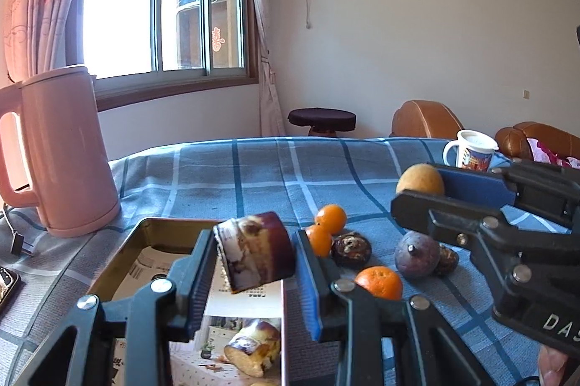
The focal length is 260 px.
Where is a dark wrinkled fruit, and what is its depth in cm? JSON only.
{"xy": [417, 251], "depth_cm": 19.4}
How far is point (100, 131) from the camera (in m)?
0.33
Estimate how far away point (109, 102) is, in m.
1.04
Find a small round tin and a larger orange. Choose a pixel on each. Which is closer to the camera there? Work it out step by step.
Small round tin: pixel (257, 253), depth ≈ 10.3 cm
Larger orange: pixel (380, 281), depth ≈ 17.6 cm
Depths: 10.3 < 17.6
Closer: small round tin
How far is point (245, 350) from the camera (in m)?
0.13
